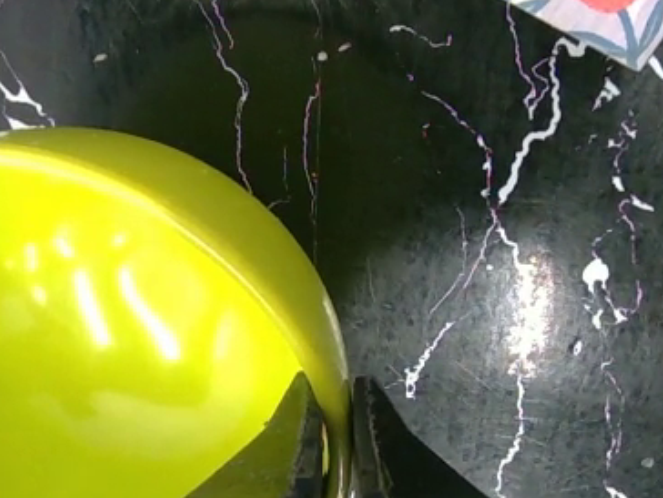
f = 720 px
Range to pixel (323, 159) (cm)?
17.0 cm
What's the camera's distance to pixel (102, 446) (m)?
0.179 m
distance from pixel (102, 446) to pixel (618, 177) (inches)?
5.5 in
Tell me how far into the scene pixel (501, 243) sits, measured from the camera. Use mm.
168 mm
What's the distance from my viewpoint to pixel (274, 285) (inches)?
4.6 in
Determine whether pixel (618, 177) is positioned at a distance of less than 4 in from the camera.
no
